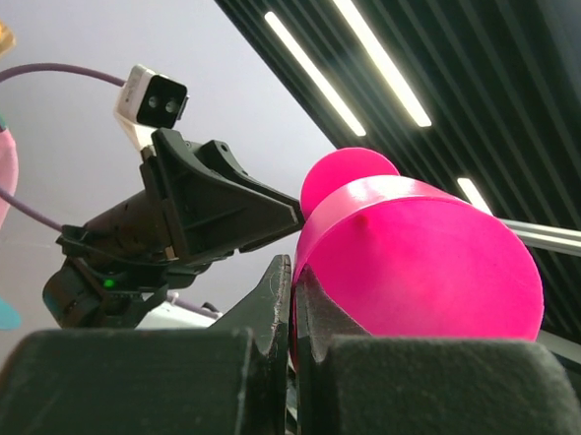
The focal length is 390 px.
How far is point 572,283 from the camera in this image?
2.841 metres

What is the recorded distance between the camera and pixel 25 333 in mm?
747

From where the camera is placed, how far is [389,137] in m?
3.002

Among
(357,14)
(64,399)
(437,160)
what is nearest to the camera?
(64,399)

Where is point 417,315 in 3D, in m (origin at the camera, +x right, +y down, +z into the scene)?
(0.055, 0.043, 0.166)

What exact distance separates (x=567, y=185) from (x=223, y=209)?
8.065 ft

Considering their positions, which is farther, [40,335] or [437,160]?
[437,160]

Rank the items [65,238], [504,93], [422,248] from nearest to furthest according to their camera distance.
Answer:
[422,248] → [65,238] → [504,93]

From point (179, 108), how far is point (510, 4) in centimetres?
177.0

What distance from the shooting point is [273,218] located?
0.848 ft

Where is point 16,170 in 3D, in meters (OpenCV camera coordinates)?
(-0.399, -0.068, 0.557)

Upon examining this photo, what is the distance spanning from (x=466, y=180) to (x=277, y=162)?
2.238 meters

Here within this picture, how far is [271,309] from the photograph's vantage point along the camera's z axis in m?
0.094

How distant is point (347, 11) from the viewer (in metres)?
2.178

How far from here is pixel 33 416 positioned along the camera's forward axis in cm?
3.0

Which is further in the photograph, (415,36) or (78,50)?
(415,36)

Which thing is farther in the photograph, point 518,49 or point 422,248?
point 518,49

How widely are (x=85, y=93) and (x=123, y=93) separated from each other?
0.519 m

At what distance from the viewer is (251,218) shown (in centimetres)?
26.4

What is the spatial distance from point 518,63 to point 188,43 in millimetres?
1634

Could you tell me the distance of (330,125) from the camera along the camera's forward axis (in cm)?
345.6

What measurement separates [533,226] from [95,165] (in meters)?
0.835

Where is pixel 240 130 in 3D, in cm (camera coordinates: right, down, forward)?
(-11.3, -19.8, 87.8)
